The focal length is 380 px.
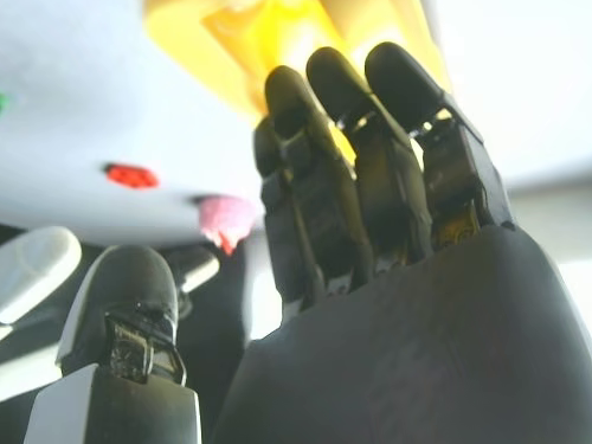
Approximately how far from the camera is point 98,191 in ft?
1.29

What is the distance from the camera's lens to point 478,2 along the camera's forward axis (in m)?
0.16

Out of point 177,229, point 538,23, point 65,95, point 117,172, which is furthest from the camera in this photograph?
point 177,229

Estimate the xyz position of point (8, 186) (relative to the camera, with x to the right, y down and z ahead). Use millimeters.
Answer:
(-280, -35, 387)

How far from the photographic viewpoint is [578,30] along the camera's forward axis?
171 mm

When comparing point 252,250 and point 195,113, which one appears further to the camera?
point 252,250

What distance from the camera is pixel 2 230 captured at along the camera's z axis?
53.0 centimetres

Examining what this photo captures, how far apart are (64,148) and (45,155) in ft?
0.09

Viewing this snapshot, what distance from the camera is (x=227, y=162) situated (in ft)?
1.05

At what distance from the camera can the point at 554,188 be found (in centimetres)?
36.0

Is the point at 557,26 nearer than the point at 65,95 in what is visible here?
Yes

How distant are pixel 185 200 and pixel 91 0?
262 millimetres

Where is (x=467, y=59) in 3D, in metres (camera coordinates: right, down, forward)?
(0.088, -0.084, 0.193)

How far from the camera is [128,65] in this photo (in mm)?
207

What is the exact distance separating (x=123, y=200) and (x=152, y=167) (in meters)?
0.11

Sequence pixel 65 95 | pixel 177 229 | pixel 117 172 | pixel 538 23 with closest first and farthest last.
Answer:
pixel 538 23 → pixel 65 95 → pixel 117 172 → pixel 177 229

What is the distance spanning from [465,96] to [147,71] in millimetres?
181

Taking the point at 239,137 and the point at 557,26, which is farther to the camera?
the point at 239,137

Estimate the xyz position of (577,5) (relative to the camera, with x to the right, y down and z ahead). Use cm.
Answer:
(12.2, -9.4, 15.7)

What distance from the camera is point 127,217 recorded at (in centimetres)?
47.9

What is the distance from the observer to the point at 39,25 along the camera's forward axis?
0.18 meters

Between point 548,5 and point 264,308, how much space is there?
45.6cm

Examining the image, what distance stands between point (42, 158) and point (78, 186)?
0.07 m
